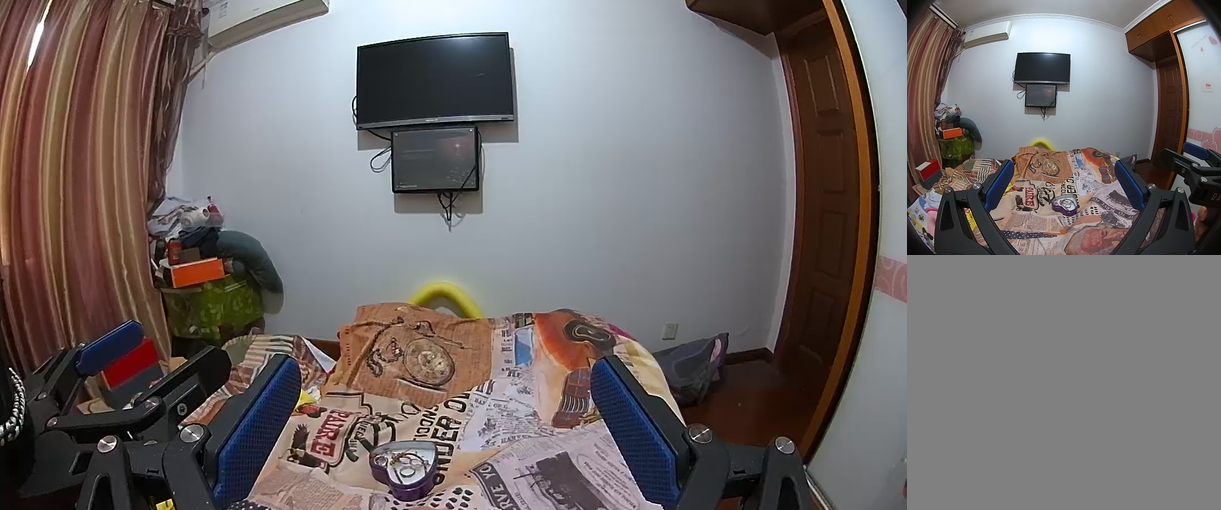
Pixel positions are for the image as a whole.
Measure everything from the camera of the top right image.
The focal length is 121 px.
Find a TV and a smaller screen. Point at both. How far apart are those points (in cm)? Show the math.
TV: at (1042, 68), depth ≈ 139.9 cm
Smaller screen: at (1041, 95), depth ≈ 145.0 cm
Gap across the image ≈ 36.7 cm
Depth gap = 145.0 − 139.9 = 5.1 cm
Straight-line distance = √(gap across the image² + depth gap²) = √(36.7² + 5.1²) = 37.1 cm
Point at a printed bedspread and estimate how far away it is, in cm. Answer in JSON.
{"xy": [1044, 222], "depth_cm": 30.4}
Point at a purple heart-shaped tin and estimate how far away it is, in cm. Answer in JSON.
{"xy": [1065, 205], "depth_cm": 38.0}
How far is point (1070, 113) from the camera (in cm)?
160.8
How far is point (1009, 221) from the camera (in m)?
0.285
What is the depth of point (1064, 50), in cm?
147.1
